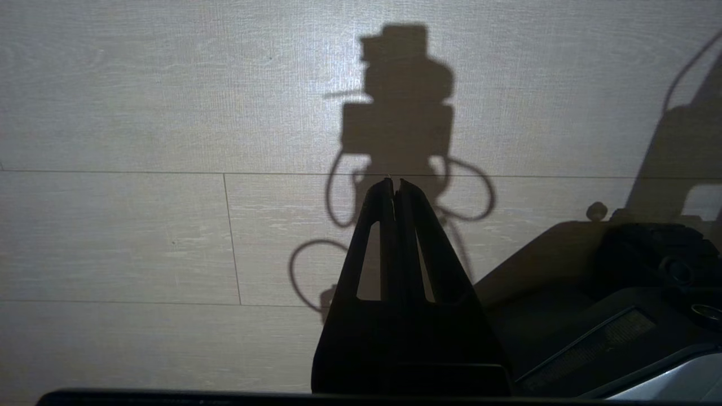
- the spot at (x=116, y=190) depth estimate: 0.468 m
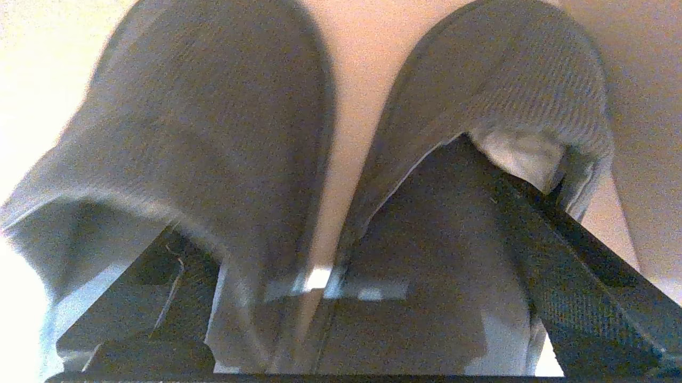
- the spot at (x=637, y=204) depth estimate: 0.146 m
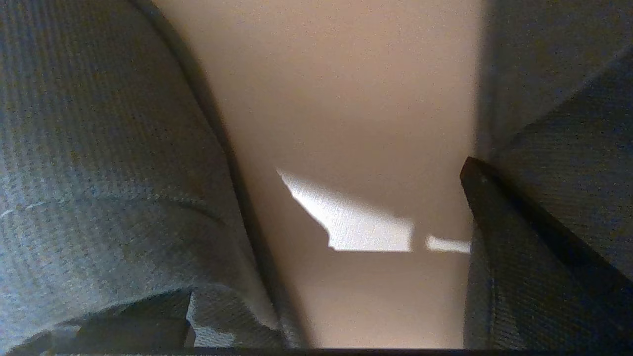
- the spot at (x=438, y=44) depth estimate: 0.107 m
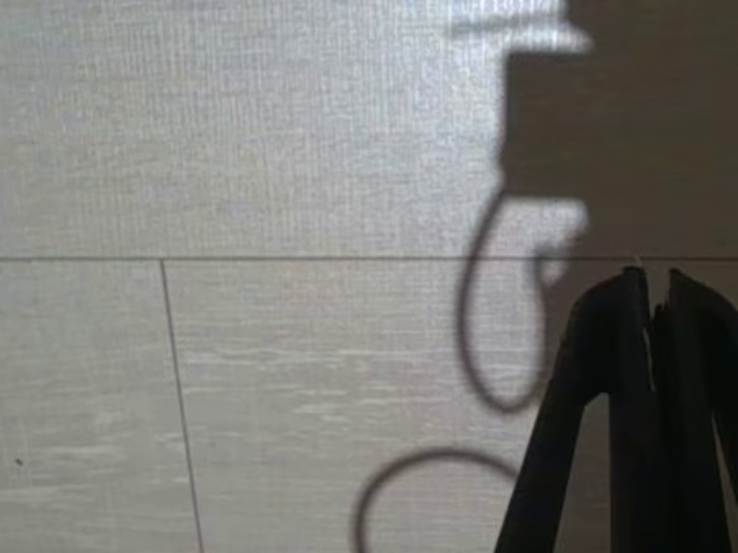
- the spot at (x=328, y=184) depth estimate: 0.458 m
